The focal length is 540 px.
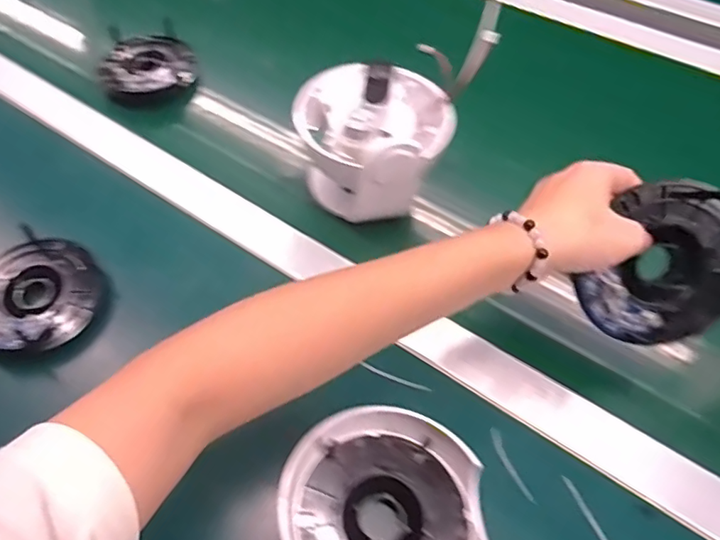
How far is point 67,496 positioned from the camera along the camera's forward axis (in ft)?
0.59

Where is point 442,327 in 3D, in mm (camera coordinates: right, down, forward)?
(69, 54, 510)

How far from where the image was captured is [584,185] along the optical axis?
338 mm

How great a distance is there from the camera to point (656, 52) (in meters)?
0.83

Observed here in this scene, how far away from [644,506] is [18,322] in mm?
428

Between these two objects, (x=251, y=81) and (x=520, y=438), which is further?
(x=251, y=81)

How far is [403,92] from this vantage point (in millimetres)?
460

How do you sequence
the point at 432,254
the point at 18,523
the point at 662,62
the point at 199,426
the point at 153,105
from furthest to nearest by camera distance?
the point at 662,62, the point at 153,105, the point at 432,254, the point at 199,426, the point at 18,523

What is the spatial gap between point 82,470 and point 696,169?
0.89 meters

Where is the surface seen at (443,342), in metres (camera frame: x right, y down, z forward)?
(0.070, 0.067, 0.505)

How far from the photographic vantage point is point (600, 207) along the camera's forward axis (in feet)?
1.07

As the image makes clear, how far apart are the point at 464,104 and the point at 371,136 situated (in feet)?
1.91

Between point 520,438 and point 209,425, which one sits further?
point 520,438

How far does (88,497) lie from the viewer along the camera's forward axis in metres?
0.19

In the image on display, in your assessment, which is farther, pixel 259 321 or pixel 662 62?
pixel 662 62

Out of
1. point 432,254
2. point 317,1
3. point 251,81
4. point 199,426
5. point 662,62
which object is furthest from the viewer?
point 251,81

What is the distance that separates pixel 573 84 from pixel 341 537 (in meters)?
0.79

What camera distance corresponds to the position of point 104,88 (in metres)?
0.53

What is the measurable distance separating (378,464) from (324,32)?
86.9cm

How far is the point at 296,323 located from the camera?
0.26 m

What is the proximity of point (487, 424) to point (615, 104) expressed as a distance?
669 millimetres

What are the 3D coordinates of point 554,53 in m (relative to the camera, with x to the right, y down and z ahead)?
(0.273, -0.315, 0.870)

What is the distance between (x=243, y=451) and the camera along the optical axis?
0.41 metres
